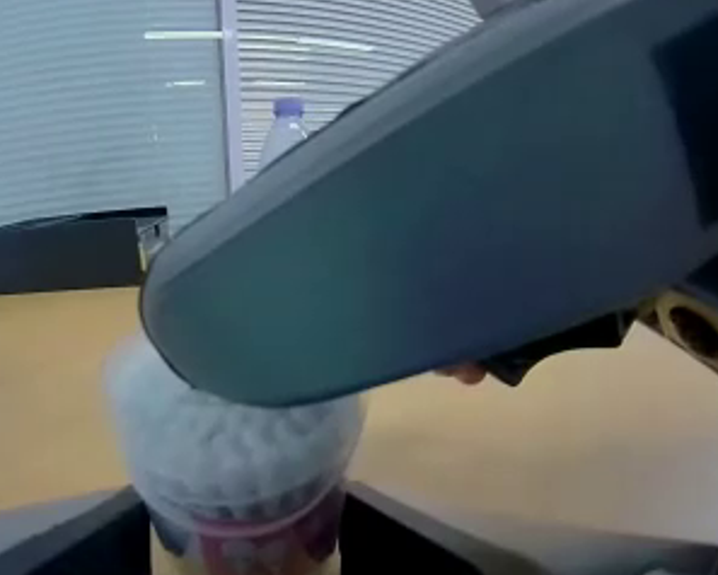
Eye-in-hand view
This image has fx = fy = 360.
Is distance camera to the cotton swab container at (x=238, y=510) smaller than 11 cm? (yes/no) yes
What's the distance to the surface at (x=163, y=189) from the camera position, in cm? around 68.9 cm
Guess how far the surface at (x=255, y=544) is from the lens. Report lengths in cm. around 6.6 cm
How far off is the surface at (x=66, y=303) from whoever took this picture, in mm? around 304 mm
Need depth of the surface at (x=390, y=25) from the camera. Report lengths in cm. around 86.3 cm
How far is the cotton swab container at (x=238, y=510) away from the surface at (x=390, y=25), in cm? around 108.6 cm
